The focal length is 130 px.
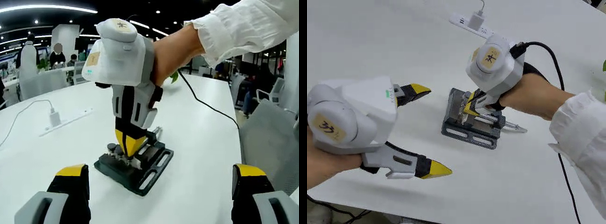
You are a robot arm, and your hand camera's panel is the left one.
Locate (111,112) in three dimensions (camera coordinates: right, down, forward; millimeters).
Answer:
(-161, 0, 555)

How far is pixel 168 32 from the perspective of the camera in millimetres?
5674

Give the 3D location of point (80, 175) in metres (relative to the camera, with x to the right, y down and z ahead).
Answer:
(-0.050, 0.045, 0.079)

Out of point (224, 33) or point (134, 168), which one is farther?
point (134, 168)

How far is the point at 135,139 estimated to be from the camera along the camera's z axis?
0.197 m

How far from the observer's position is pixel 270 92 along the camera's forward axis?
171.8 centimetres

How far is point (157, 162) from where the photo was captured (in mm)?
295

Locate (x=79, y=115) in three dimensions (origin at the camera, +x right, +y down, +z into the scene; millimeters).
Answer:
(-297, 16, 508)

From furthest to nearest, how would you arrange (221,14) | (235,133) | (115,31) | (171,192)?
(235,133) → (171,192) → (221,14) → (115,31)

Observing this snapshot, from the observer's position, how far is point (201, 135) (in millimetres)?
410

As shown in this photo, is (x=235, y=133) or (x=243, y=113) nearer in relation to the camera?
(x=235, y=133)

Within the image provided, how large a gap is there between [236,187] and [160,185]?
0.647ft

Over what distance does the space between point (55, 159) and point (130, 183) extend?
0.707 feet

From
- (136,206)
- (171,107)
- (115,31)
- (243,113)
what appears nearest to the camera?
(115,31)

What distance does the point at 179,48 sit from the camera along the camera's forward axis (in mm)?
164

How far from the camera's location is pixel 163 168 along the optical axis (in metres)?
0.279

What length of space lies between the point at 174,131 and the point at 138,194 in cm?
26.0

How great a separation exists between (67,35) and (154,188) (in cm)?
680.2

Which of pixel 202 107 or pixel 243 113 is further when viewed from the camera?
pixel 243 113

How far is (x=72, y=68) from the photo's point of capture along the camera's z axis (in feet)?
9.762

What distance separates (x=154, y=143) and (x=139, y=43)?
252mm

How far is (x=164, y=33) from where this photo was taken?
5762 millimetres

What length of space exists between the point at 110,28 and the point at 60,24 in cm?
681.9
